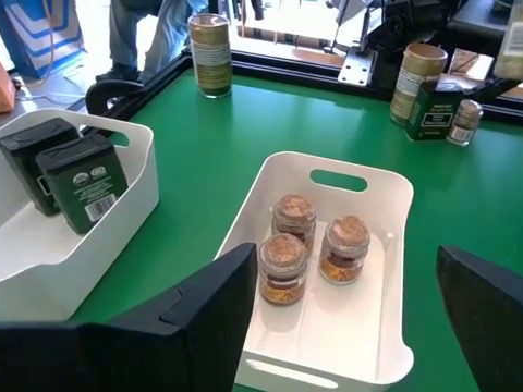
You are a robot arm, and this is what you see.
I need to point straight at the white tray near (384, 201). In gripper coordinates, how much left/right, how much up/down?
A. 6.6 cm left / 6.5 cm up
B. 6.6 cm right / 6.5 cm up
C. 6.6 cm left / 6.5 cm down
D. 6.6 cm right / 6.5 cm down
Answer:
D.
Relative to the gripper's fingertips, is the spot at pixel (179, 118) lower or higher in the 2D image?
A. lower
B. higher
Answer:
B.
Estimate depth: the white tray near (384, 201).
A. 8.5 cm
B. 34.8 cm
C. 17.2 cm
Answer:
B.
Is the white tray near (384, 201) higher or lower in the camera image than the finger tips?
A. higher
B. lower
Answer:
A.
